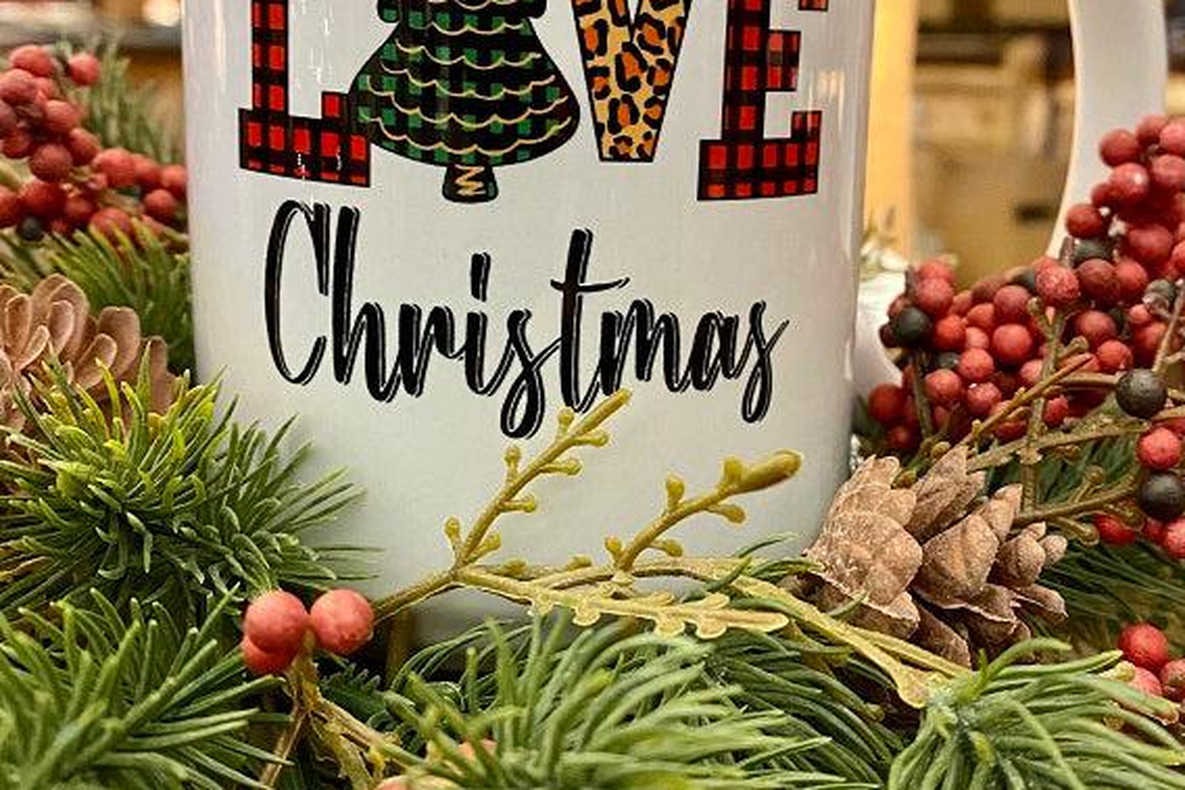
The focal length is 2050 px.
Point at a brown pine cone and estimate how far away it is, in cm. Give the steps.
Location: (937, 559)
Endpoints: (825, 522), (1062, 601)
Apparent size = √((1062 − 825)² + (601 − 522)²) = 250 px
True size ≈ 2.9 cm
Depth = focal length × true size / apparent size = 2050 × 2.9 / 250 = 23.8 cm
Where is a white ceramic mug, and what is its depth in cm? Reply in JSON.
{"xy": [562, 13], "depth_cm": 22.7}
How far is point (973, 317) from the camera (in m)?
0.275
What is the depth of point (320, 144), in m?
0.234
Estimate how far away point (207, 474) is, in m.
0.233
